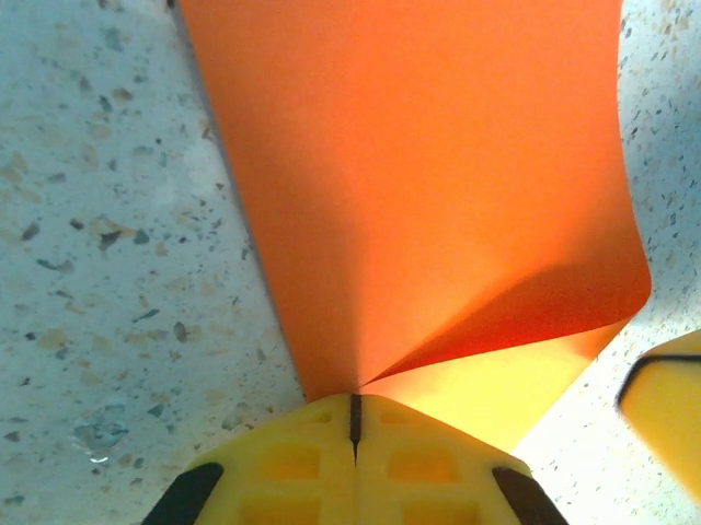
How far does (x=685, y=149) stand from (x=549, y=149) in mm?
64

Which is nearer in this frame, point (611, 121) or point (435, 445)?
point (435, 445)

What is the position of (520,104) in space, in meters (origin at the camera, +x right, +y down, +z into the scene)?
(0.036, -0.033, 0.089)

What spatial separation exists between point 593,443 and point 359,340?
133 millimetres

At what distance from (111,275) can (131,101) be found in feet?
0.08

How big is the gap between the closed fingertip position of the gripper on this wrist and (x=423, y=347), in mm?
22

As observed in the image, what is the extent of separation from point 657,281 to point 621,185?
0.06 meters

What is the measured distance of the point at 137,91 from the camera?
5.6 centimetres

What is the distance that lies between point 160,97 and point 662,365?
10.5cm

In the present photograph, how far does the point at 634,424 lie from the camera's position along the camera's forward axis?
0.298ft

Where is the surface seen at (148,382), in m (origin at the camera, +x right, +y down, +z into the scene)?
(-0.033, 0.020, 0.070)

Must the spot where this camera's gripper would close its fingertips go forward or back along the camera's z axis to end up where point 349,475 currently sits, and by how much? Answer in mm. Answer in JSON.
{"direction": "back", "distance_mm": 31}

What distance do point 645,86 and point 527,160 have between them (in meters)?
0.04

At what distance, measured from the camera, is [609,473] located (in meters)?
0.18

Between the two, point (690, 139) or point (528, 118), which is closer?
point (528, 118)

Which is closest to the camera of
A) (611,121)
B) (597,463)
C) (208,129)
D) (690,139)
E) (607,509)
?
(208,129)

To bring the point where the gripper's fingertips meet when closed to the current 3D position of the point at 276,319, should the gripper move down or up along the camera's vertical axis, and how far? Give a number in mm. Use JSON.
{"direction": "up", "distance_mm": 24}

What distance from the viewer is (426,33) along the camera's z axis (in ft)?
0.24

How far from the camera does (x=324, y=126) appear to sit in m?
0.07

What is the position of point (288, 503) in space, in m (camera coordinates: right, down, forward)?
(-0.009, 0.034, 0.059)

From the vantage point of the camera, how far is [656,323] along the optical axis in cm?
15.8

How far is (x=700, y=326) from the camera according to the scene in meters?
0.18

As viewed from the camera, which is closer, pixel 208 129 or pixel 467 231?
pixel 208 129

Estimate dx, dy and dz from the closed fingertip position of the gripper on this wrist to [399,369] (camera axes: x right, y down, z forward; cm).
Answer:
(1.0, -1.0, 0.3)

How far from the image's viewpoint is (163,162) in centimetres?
6.0

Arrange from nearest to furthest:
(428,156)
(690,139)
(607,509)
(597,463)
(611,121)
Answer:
(428,156) < (611,121) < (690,139) < (597,463) < (607,509)

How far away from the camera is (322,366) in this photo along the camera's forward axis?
0.09 metres
